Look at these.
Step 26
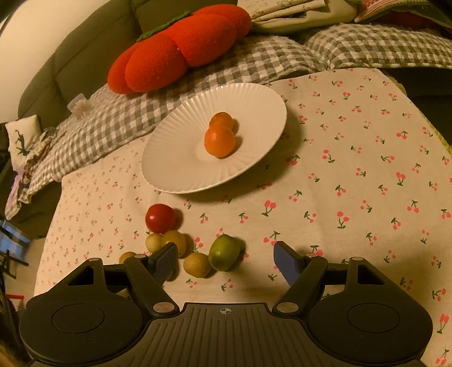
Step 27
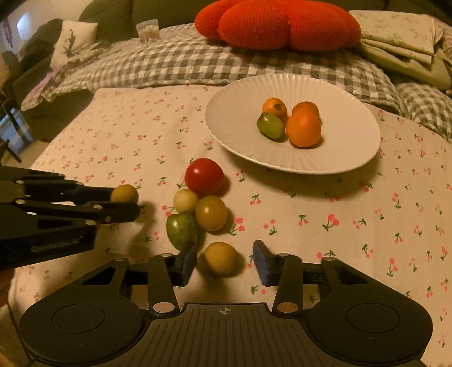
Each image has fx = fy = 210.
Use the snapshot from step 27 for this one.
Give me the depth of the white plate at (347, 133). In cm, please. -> 22 centimeters.
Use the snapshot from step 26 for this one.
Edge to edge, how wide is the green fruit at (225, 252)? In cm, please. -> 3 centimeters.
